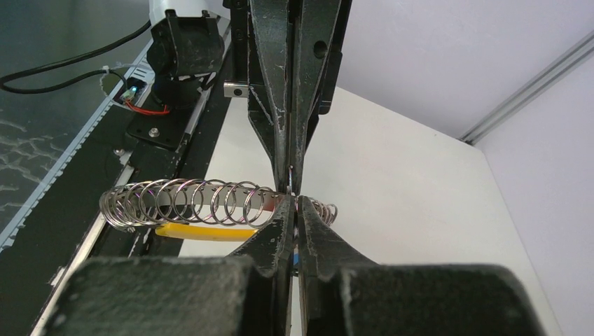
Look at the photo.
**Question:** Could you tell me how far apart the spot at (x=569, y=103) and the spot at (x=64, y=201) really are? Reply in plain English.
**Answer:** roughly 954 mm

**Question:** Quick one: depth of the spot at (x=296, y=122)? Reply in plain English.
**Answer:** The camera is 163 mm from the spot at (x=296, y=122).

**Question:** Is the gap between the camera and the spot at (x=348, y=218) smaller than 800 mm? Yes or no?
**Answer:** Yes

